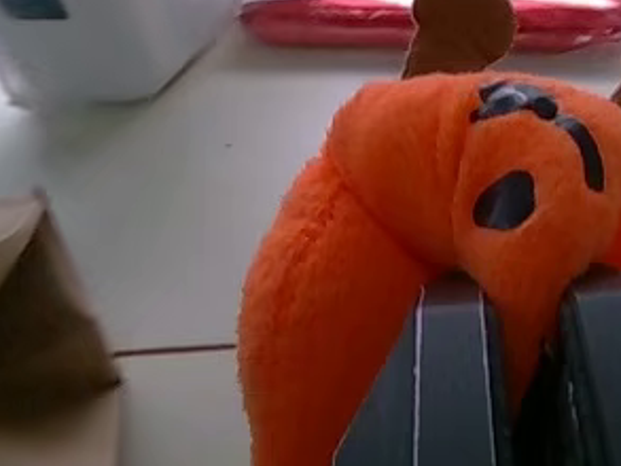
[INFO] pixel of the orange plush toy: (488, 274)
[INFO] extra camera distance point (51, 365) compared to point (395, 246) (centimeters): 18.4
